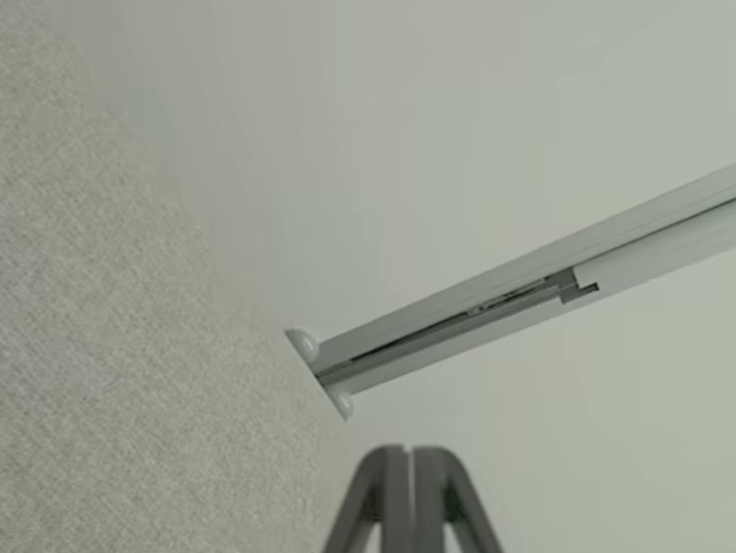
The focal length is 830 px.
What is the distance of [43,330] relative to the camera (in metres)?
0.264

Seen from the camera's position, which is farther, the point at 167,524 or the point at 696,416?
the point at 696,416

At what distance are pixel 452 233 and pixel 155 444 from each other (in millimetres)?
510

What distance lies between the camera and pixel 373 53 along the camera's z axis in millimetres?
707

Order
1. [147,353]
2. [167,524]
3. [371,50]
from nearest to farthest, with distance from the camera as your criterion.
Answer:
[167,524], [147,353], [371,50]

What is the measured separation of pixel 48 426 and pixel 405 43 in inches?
20.70

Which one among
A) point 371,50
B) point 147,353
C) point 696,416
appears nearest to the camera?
point 147,353

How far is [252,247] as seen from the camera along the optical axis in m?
0.789

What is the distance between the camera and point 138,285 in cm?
33.1

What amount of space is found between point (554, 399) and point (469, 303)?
135mm

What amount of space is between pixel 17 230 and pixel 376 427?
0.607 metres

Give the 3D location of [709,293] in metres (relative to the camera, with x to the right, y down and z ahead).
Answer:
(0.320, 0.015, 0.756)

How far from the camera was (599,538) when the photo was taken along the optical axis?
0.883m

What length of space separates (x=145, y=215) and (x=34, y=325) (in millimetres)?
116

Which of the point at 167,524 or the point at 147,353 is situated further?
the point at 147,353

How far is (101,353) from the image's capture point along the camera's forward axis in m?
0.286

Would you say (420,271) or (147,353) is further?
(420,271)

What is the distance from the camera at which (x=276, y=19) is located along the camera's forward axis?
70.5 centimetres

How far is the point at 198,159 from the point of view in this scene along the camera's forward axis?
2.491 ft

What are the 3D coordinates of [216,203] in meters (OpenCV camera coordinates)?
(-0.131, -0.063, 0.774)

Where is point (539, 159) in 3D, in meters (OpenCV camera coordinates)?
(0.151, -0.100, 0.729)

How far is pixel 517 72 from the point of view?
701 millimetres

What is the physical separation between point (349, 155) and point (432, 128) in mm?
76
